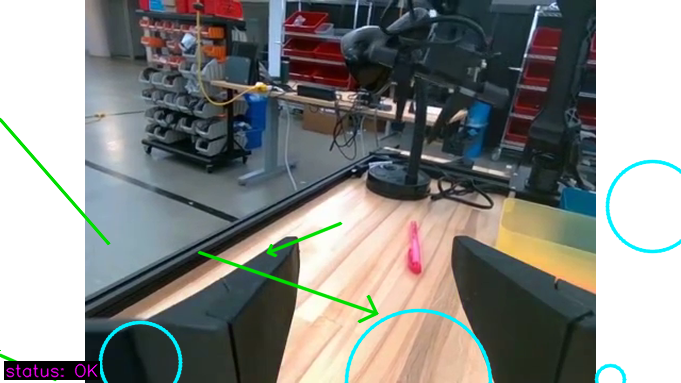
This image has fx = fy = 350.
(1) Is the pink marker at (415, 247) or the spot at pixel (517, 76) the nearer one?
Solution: the pink marker at (415, 247)
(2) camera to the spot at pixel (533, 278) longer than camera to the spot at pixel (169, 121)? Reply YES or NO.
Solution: NO
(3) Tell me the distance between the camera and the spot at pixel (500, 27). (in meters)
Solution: around 4.30m
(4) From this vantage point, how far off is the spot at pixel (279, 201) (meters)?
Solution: around 0.54m
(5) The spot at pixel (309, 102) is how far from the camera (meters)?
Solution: around 2.30m
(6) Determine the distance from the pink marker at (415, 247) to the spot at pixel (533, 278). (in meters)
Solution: around 0.39m
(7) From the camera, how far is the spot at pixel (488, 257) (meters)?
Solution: around 0.09m
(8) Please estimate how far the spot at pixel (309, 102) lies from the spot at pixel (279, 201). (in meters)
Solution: around 1.86m
